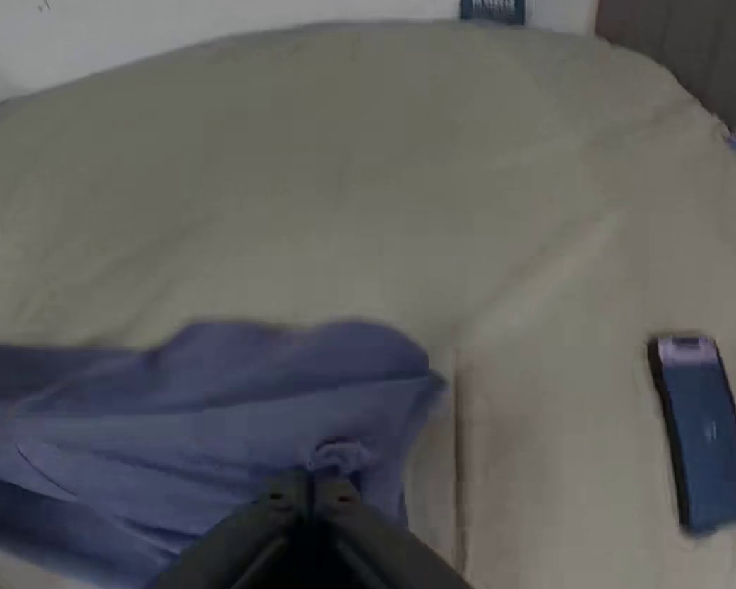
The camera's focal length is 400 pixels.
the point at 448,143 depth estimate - 416 mm
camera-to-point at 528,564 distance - 181 mm
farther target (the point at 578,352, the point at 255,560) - The point at 578,352
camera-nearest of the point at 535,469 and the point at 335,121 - The point at 535,469
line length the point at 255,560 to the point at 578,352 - 259 mm
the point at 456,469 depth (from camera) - 217 mm
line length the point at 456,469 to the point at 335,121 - 408 mm
